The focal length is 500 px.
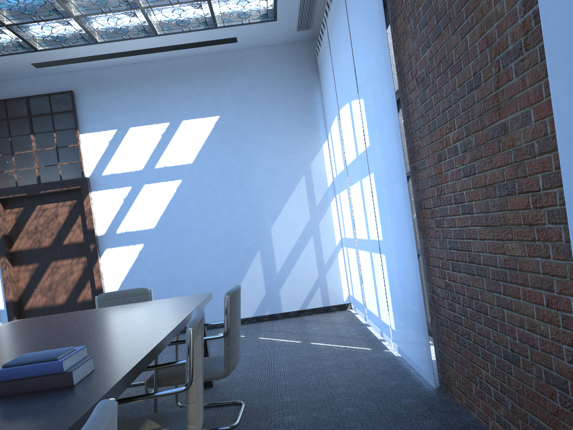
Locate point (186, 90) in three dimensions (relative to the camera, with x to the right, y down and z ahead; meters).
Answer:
(-1.46, -2.10, 7.25)

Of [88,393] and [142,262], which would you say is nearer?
[88,393]

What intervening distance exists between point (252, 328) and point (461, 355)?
4139 millimetres

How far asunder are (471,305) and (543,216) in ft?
3.23

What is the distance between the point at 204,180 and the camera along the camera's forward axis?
7.26 metres

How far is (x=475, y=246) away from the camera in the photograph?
8.58ft

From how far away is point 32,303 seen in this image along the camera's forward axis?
7.26 metres

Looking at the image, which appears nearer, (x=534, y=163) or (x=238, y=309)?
(x=534, y=163)

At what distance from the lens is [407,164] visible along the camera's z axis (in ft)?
17.6

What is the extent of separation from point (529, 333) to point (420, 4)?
6.44ft

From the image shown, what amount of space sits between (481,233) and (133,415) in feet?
9.72

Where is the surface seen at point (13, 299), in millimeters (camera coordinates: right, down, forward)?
(-3939, 928, 7145)

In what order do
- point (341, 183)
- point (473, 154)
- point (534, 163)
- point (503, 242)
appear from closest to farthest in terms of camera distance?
point (534, 163) → point (503, 242) → point (473, 154) → point (341, 183)

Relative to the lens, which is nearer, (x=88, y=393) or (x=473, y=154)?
(x=88, y=393)

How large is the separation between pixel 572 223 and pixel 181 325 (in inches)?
85.1

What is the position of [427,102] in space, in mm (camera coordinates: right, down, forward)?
(865, -808, 3035)

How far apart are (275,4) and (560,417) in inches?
216

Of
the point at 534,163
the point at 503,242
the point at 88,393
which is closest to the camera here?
the point at 88,393

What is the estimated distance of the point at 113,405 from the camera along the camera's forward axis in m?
1.17

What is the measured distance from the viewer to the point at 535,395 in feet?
7.17

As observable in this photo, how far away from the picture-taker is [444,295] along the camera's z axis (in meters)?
3.22

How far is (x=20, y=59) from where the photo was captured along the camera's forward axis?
6.55 metres

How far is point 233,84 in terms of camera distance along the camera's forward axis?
23.8 feet
